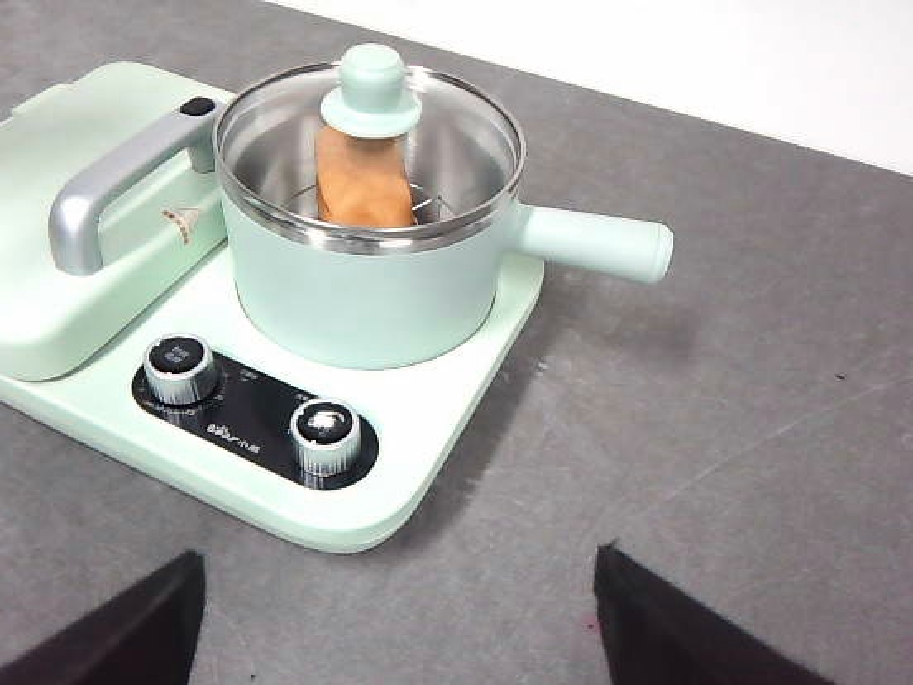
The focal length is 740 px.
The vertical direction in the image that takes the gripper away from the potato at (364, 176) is down.
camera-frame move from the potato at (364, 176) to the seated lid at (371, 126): 0.004 metres right, 0.018 metres up and 0.018 metres back
